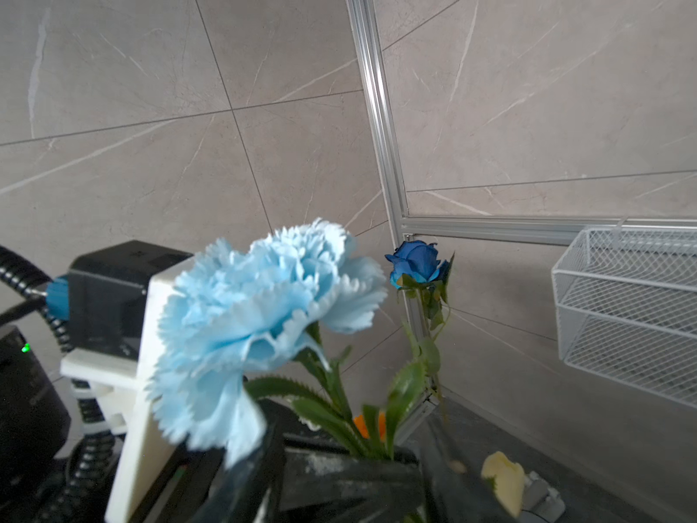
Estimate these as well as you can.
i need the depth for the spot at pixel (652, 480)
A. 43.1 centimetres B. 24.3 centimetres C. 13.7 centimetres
A.
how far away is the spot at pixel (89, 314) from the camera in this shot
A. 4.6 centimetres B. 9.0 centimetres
B.
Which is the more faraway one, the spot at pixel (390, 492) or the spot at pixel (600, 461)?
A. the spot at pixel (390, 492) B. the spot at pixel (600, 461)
B.
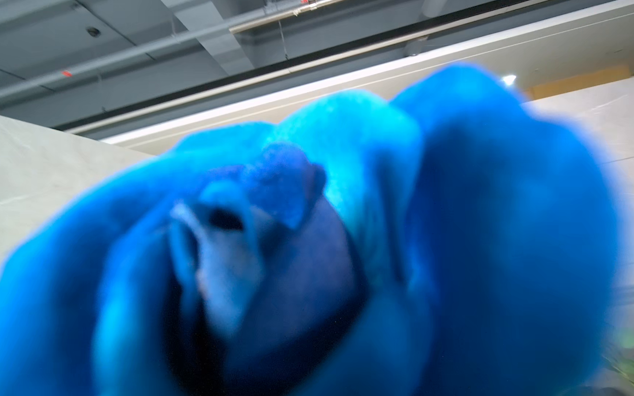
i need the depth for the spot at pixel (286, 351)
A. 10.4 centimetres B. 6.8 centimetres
B.
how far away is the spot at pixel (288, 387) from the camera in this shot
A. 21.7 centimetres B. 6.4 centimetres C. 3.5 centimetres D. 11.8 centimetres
B.
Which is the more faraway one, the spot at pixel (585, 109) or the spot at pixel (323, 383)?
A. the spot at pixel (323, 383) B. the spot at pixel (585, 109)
B.
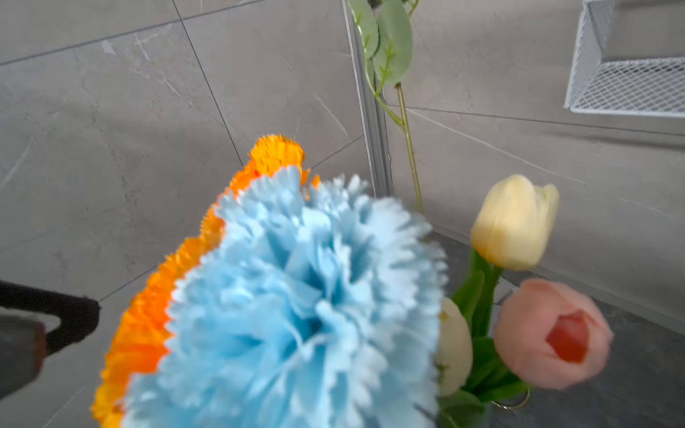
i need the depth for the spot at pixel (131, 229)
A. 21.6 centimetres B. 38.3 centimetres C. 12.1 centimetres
B.
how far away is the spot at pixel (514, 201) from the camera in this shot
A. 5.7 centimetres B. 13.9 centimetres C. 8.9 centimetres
B.
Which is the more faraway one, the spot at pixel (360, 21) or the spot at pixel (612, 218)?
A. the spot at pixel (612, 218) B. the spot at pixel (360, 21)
A.
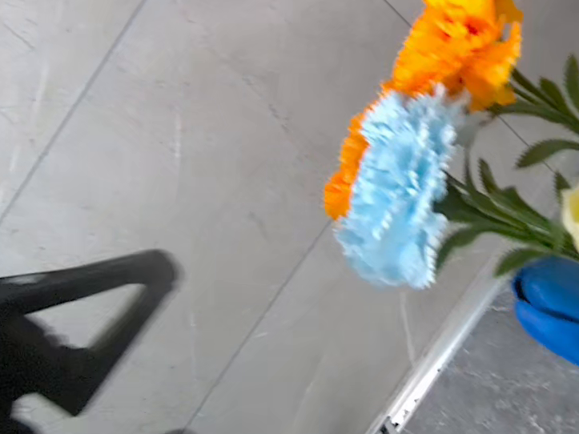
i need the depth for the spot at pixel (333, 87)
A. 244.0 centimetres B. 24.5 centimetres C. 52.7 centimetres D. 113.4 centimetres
C.
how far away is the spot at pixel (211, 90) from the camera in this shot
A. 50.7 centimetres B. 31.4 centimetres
A.
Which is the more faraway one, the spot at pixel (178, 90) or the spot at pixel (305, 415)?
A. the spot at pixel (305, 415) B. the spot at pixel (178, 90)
A.
